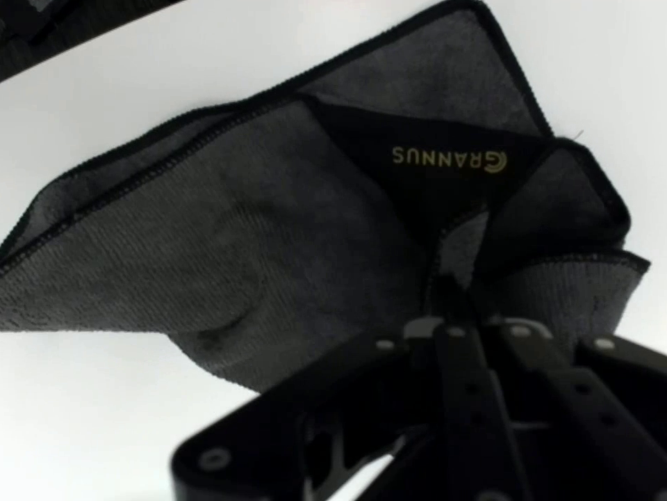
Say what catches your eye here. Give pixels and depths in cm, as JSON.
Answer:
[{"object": "cloth", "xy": [228, 251], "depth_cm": 22.1}]

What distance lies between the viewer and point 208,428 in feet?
0.31

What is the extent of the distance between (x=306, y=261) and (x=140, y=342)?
0.290 feet

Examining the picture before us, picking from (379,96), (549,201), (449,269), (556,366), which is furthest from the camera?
(379,96)

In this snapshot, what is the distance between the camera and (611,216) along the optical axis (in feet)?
0.66

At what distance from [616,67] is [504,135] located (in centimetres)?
7.0

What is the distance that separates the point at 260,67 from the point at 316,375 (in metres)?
0.18

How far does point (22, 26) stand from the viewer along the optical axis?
1046 millimetres

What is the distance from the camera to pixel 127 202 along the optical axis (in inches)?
8.51

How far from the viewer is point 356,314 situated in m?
0.22

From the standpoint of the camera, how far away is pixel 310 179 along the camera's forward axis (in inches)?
8.92

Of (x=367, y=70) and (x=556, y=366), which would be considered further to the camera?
(x=367, y=70)

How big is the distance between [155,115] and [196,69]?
29 mm

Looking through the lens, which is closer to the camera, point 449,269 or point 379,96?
point 449,269

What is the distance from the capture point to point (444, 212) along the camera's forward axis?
21.6 cm

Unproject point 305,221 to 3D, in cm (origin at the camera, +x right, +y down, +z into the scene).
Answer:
(-1.2, -1.3, 22.5)

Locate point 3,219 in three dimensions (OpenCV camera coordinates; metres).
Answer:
(-0.154, -0.014, 0.249)

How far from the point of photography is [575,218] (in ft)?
0.67
